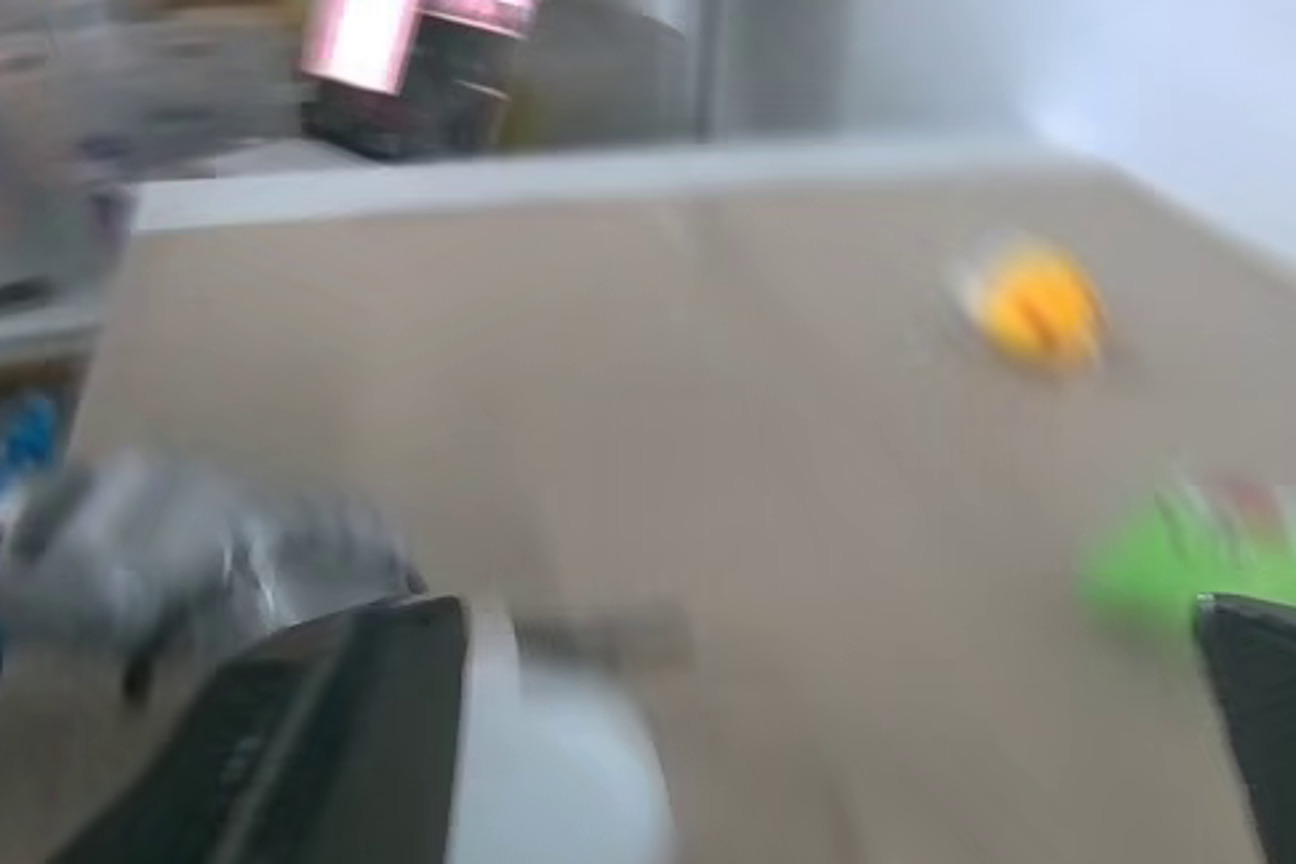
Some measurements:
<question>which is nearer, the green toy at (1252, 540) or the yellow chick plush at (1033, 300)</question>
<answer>Pretty sure it's the green toy.</answer>
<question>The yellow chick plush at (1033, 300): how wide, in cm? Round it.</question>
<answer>Roughly 6 cm.</answer>
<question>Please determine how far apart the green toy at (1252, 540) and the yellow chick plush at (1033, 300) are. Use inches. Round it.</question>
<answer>Somewhere around 9 in.</answer>
